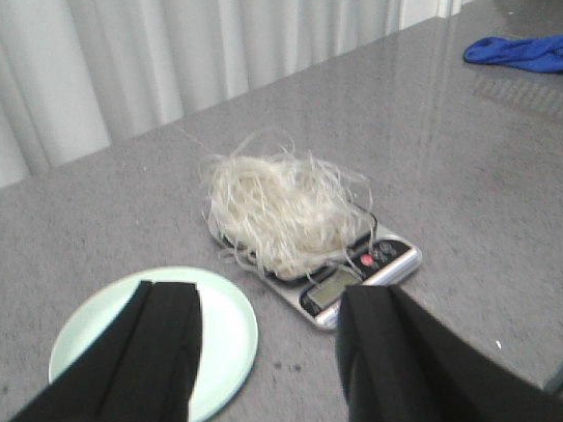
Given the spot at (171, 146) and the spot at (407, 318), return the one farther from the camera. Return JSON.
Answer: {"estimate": "spot at (171, 146)"}
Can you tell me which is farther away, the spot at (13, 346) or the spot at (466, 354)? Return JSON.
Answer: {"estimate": "spot at (13, 346)"}
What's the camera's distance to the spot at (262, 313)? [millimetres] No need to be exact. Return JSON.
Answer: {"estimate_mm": 504}
